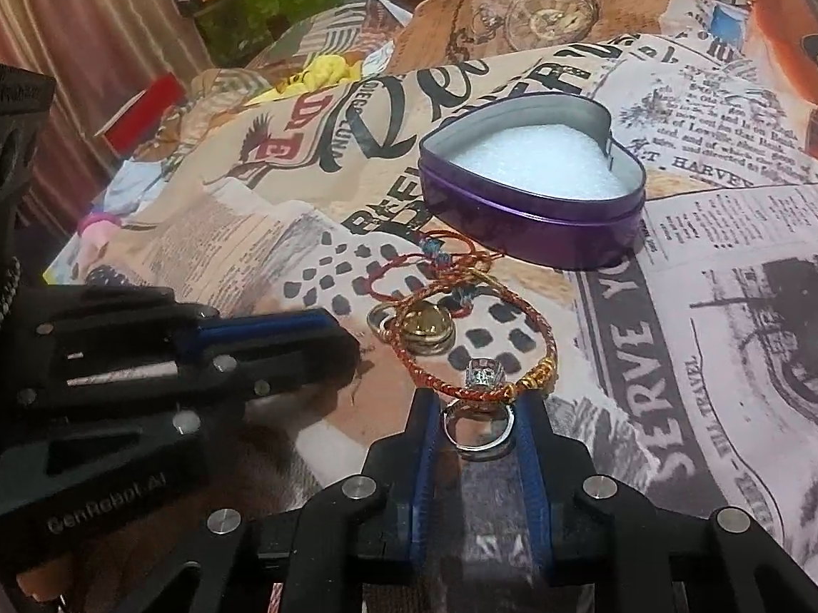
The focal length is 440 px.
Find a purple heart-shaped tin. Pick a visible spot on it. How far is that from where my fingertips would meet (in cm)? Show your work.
Where the fingertips would meet: pixel (473, 416), depth: about 12.9 cm
Purple heart-shaped tin: pixel (522, 224), depth: about 17.1 cm
Ahead = object depth - fingertip depth = 17.1 - 12.9 = 4.2 cm
Right of the fingertips: about 1.9 cm
Down from the fingertips: about -6.4 cm
Straight-line distance = sqrt(ahead^2 + right^2 + down^2) = sqrt(4.2^2 + 1.9^2 + (-6.4)^2) = 7.9 cm
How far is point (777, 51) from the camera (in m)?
0.401
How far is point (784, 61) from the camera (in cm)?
39.1
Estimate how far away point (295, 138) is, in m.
0.307
